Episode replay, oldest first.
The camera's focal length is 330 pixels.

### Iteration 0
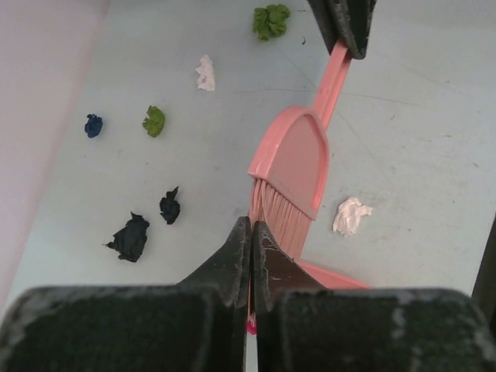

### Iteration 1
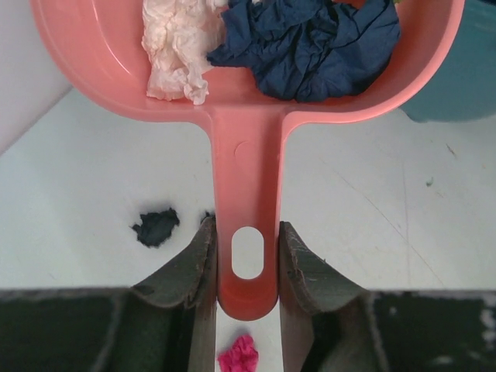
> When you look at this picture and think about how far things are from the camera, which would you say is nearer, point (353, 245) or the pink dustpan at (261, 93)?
the pink dustpan at (261, 93)
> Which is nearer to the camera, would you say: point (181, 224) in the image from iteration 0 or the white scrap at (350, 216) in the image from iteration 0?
the white scrap at (350, 216) in the image from iteration 0
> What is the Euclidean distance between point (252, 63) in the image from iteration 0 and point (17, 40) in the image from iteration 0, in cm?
roughly 40.6 cm
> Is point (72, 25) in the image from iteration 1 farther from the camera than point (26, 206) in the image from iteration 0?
nope
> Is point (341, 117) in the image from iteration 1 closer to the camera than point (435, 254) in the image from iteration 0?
yep
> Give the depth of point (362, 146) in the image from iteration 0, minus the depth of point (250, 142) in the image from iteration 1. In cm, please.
25.2 cm
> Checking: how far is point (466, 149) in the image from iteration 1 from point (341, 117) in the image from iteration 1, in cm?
roughly 36.8 cm
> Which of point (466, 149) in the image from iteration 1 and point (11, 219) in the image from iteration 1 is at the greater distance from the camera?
point (11, 219) in the image from iteration 1
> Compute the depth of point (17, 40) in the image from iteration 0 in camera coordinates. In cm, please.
roughly 56.1 cm
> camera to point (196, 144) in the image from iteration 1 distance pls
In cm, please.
roughly 48.7 cm
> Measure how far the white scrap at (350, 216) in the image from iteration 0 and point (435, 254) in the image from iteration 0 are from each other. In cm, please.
roughly 8.8 cm
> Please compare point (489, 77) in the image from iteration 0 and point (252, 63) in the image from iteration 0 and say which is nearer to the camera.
point (489, 77) in the image from iteration 0
